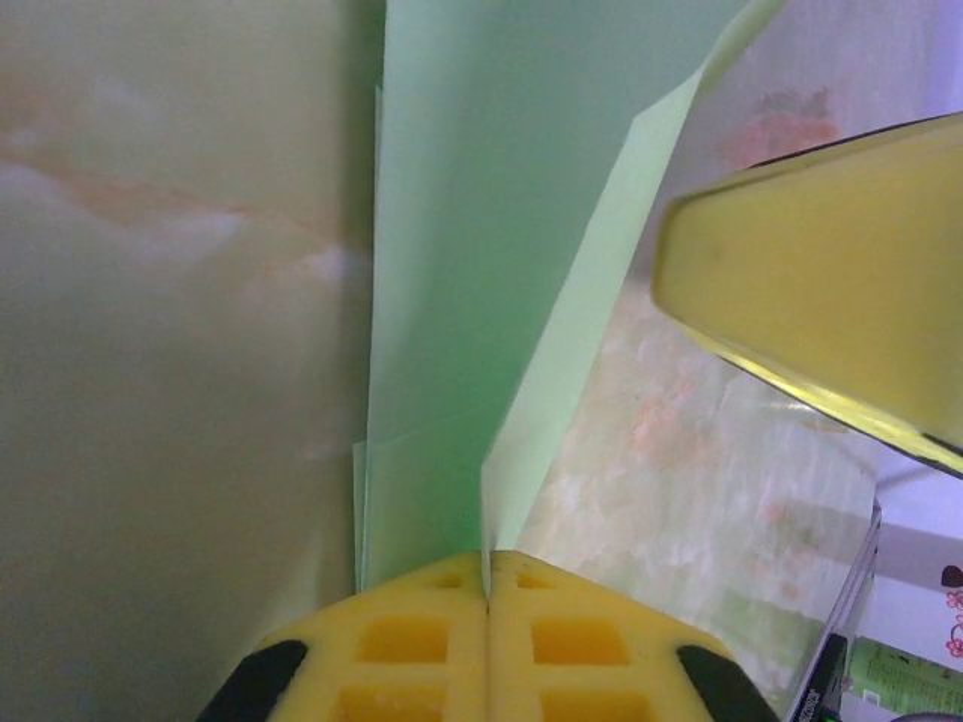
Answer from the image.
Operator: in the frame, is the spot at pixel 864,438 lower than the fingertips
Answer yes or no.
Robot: no
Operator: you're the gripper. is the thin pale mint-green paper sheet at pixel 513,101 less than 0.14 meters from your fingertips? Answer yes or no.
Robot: yes
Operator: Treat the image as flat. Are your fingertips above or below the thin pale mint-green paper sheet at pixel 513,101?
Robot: below
